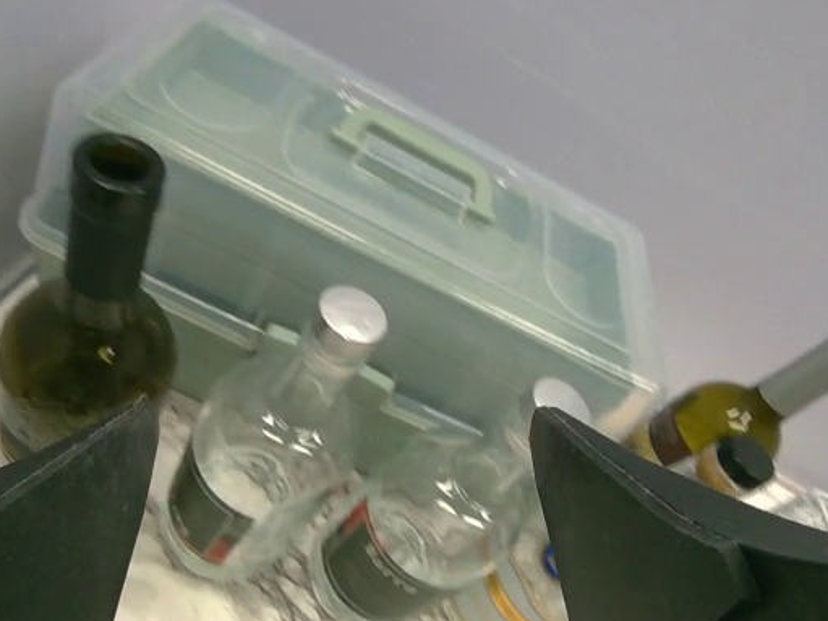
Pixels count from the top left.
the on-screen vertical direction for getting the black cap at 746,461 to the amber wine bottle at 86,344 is up
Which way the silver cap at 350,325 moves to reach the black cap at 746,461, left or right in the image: right.
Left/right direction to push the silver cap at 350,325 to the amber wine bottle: left.
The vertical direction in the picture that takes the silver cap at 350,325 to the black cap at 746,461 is down.
